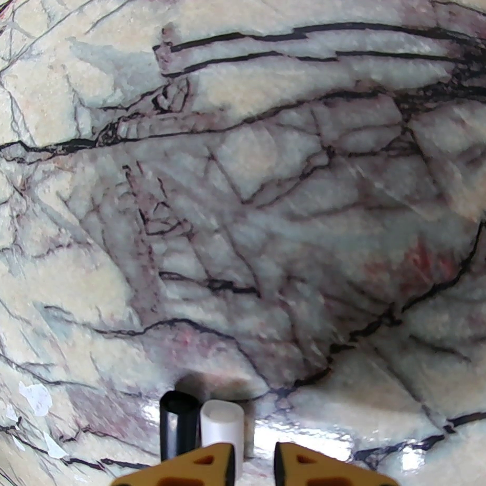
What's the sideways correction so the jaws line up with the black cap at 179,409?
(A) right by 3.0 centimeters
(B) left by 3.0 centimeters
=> B
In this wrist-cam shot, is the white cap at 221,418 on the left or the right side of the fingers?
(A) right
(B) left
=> B
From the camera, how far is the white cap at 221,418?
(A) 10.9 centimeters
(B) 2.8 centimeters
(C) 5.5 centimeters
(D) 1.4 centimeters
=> A
